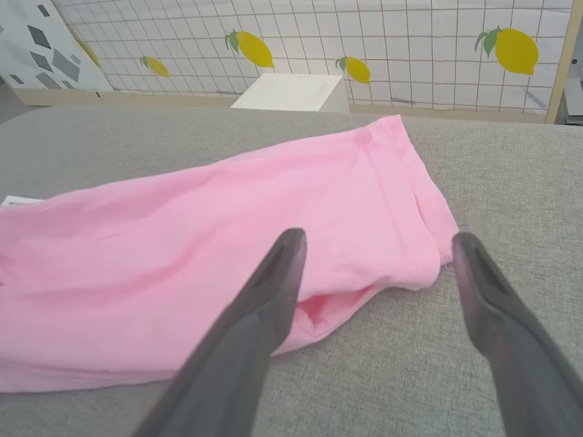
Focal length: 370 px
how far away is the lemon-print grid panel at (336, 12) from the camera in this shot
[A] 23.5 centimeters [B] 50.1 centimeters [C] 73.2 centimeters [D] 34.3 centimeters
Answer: C
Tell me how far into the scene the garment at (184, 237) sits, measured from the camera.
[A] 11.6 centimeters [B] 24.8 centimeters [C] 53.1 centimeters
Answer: B
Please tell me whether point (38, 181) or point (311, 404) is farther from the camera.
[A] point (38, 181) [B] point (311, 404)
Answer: A
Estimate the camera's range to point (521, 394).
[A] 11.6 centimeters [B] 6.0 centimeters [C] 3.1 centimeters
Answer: B
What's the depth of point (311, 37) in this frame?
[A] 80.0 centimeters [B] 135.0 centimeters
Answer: A
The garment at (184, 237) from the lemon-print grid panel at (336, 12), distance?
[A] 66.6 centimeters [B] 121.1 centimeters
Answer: A
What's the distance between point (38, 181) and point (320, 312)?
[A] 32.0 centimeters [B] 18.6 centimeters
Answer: A
